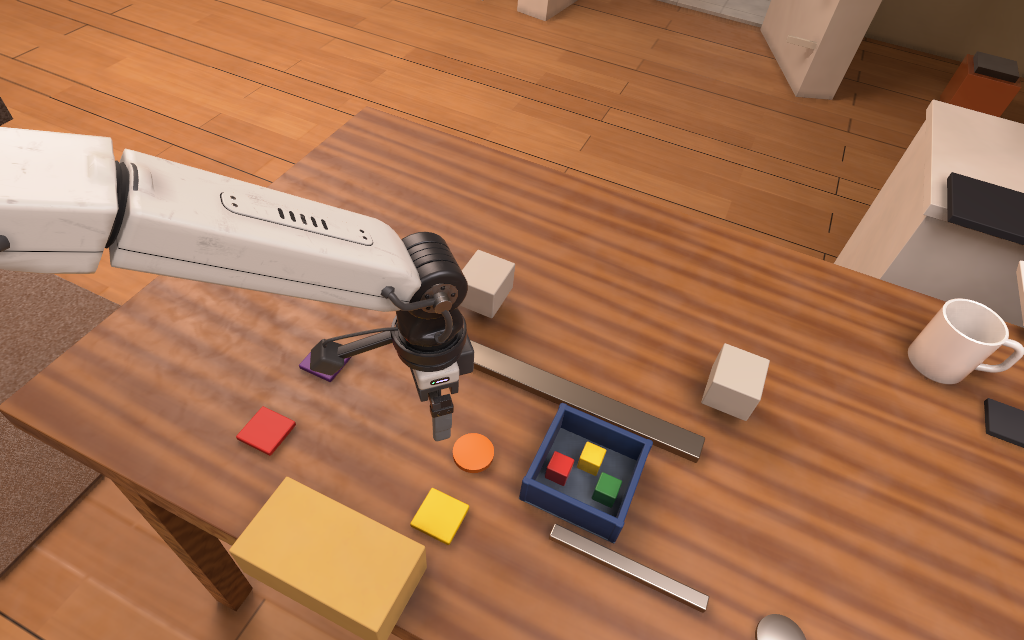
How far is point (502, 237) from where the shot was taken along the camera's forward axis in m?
1.034

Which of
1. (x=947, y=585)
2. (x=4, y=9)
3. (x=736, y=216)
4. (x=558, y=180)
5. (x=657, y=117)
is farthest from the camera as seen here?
(x=4, y=9)

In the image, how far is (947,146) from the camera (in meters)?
1.431

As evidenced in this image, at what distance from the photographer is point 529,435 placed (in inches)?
31.35

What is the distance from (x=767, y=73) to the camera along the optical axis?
3.147 metres

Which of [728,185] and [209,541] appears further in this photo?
[728,185]

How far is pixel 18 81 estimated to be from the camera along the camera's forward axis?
102.36 inches

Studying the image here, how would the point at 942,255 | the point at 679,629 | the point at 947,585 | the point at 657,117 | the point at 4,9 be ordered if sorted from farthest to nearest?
the point at 4,9
the point at 657,117
the point at 942,255
the point at 947,585
the point at 679,629

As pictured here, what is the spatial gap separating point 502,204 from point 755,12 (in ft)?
10.562

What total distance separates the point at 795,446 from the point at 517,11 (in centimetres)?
316.8

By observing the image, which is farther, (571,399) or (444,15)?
(444,15)

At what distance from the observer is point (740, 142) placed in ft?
8.914

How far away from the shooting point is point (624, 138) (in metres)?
2.668

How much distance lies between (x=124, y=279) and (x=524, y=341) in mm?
1611

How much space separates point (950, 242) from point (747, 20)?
264.3cm

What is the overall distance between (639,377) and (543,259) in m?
0.256

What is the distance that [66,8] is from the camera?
3.032 meters

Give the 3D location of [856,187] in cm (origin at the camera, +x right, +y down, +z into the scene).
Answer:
(139.7, -53.7, 256.5)

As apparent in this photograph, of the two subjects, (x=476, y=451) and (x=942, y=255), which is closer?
(x=476, y=451)

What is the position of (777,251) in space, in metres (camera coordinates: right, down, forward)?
(0.447, -0.115, 1.064)

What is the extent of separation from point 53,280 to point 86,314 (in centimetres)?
19.5

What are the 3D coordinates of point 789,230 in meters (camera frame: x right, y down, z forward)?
(1.032, -0.333, 2.351)

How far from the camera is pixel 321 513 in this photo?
2.129 feet
